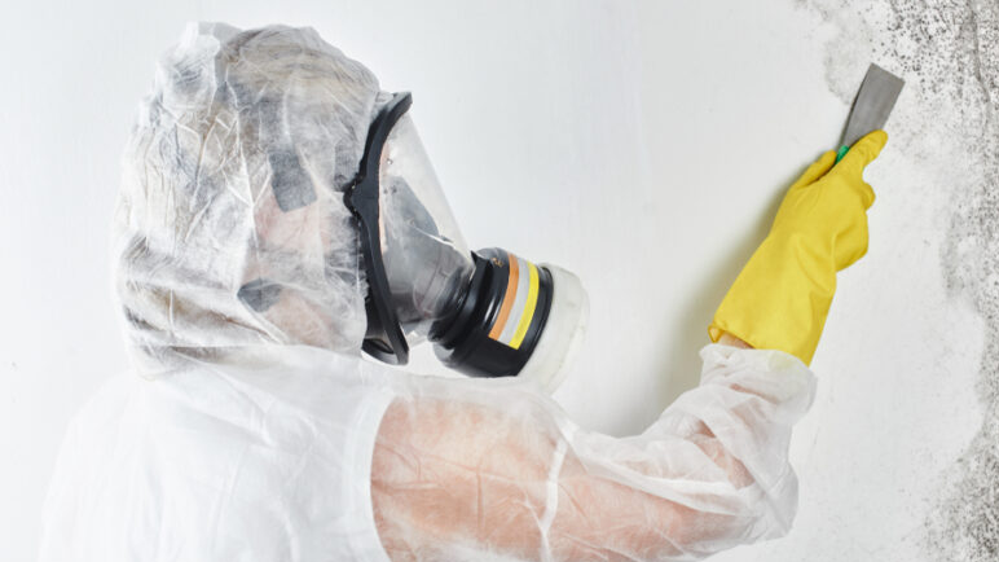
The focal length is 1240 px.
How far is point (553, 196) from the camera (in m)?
1.196
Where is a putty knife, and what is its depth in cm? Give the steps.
Location: (870, 106)
Endpoints: (837, 161), (889, 73)
Apparent size = sqrt((889 - 837)^2 + (161 - 73)^2) = 102 px
True size: about 9.7 cm
Depth = focal length * true size / apparent size = 1240 * 9.7 / 102 = 117.9 cm
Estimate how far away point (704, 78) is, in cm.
118.7
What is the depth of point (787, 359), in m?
1.028
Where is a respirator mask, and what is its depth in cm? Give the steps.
Location: (448, 273)
Endpoints: (360, 165), (551, 387)
Apparent size = sqrt((551 - 360)^2 + (387 - 165)^2) = 293 px
True size: about 22.7 cm
Depth = focal length * true size / apparent size = 1240 * 22.7 / 293 = 96.1 cm
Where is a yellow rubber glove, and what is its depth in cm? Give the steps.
Location: (802, 255)
Endpoints: (753, 346), (875, 131)
Apparent size = sqrt((875 - 753)^2 + (346 - 131)^2) = 247 px
True size: about 21.7 cm
Depth = focal length * true size / apparent size = 1240 * 21.7 / 247 = 108.9 cm
